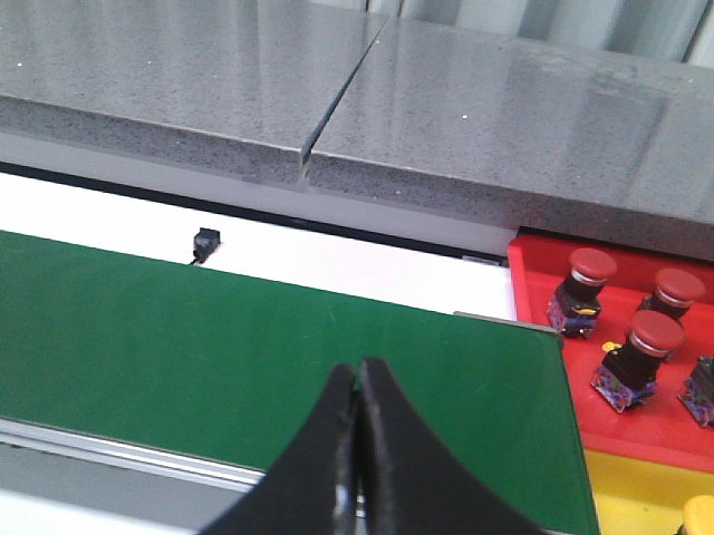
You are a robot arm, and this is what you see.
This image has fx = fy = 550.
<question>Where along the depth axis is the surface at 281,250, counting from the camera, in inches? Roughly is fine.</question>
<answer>22 inches, roughly.</answer>
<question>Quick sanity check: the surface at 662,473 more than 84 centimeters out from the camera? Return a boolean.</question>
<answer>false</answer>
